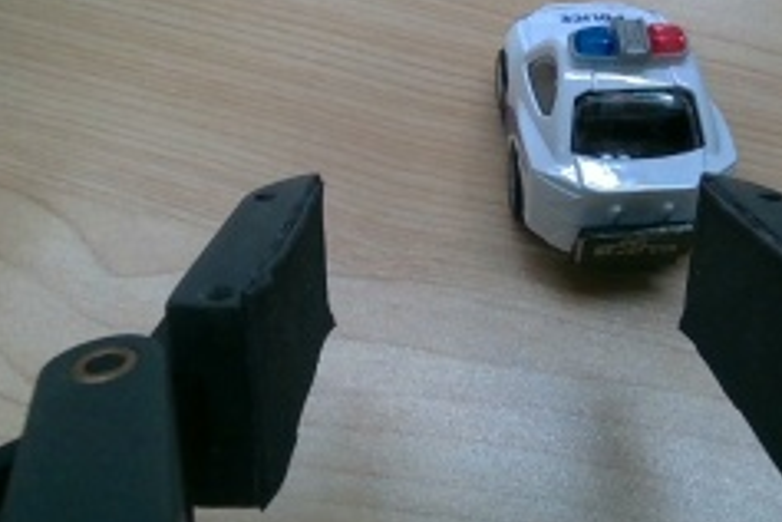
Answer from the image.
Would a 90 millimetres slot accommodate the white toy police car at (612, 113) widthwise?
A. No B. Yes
B
